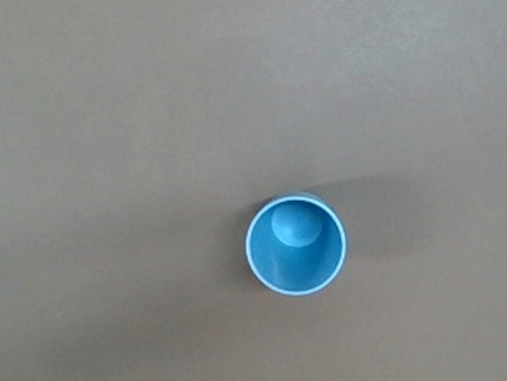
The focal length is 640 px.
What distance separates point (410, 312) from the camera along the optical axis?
591 millimetres

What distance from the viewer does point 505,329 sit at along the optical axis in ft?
1.914

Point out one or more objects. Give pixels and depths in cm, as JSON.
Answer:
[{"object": "cup", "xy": [296, 247], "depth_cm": 58.8}]

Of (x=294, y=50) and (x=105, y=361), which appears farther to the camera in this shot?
(x=105, y=361)

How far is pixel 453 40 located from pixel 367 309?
0.852ft

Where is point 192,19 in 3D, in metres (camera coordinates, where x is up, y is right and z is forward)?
(0.153, -0.053, 0.574)

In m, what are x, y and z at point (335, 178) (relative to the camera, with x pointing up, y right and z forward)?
(0.011, 0.076, 0.581)

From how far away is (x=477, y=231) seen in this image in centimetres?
57.4

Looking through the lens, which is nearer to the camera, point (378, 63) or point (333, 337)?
point (378, 63)

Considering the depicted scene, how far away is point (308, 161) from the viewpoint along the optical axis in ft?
1.910

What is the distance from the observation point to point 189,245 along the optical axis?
0.605 meters

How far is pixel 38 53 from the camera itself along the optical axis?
59.2cm

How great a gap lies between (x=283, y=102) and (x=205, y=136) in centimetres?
7.7

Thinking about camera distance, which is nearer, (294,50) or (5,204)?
(294,50)

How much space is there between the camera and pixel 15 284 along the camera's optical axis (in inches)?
24.62

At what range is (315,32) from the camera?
1.852 ft

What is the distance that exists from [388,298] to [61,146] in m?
0.335

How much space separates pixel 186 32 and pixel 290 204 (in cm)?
18.2
